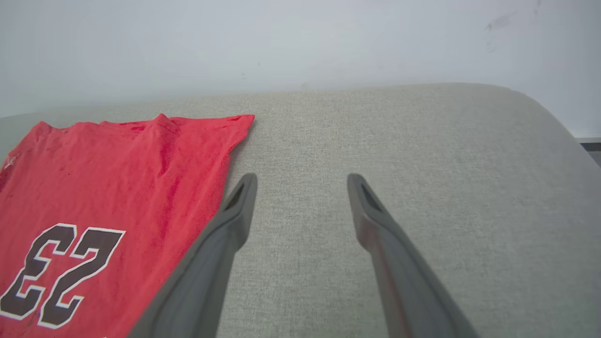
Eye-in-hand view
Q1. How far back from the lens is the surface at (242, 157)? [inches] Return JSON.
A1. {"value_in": 10.0}

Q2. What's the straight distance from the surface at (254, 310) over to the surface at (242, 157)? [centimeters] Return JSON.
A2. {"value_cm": 14.8}

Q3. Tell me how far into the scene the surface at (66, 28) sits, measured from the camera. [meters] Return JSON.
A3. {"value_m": 0.415}

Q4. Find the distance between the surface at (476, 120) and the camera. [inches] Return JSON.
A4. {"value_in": 10.7}

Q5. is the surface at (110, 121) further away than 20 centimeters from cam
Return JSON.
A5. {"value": true}

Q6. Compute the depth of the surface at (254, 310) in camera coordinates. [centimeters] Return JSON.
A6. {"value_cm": 16.3}

